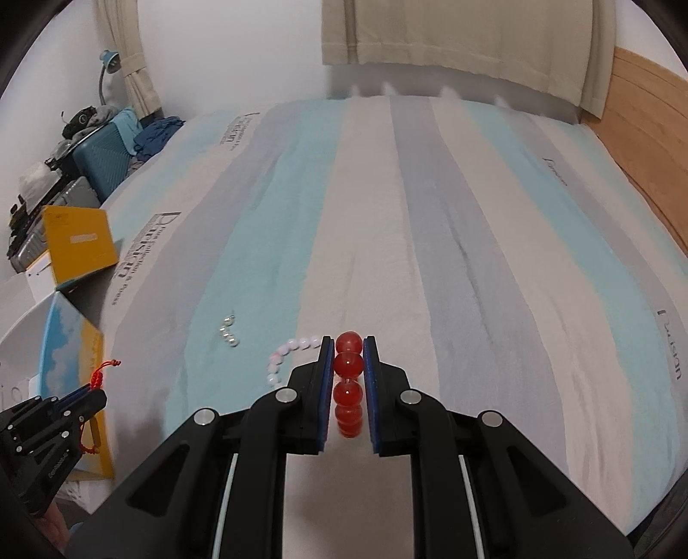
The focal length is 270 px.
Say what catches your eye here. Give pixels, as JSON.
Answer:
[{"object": "red bead bracelet", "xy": [348, 387]}]

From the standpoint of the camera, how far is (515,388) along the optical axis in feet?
0.730

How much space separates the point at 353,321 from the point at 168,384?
0.234 metres

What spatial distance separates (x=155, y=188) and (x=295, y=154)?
0.438 meters

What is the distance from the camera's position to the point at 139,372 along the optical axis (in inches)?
9.60

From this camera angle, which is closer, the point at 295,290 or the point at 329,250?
the point at 295,290

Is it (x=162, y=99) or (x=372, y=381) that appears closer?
(x=372, y=381)

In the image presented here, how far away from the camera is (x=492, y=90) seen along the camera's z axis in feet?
2.569

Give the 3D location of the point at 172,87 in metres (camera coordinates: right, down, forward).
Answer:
(-0.816, -0.879, 0.752)

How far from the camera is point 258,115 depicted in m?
0.789

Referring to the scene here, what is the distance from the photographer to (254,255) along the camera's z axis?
0.369 m

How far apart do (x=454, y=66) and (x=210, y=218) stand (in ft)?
3.081

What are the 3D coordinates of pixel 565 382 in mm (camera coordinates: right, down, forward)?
(247, 118, 214)

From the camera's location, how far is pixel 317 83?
83.7 cm

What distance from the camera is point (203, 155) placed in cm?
67.8

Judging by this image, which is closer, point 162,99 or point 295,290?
point 295,290

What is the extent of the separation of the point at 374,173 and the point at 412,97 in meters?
0.579

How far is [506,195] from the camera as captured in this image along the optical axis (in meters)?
0.452
